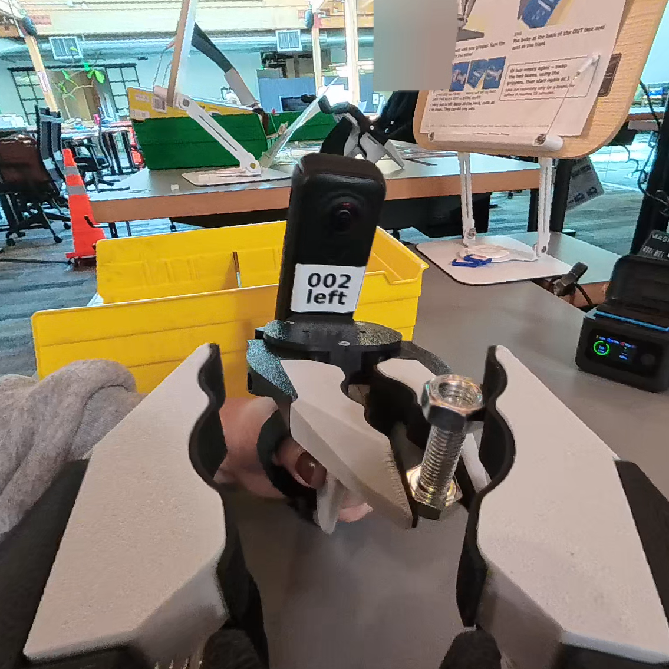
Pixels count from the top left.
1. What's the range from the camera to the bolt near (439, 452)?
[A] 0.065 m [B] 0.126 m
[B]
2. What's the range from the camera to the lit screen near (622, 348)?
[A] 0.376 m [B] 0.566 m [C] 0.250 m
[A]
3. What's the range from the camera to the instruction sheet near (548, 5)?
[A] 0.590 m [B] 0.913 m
[A]
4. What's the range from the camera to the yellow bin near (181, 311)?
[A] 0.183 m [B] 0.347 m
[B]
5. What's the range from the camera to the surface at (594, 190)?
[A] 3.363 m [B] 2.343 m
[A]
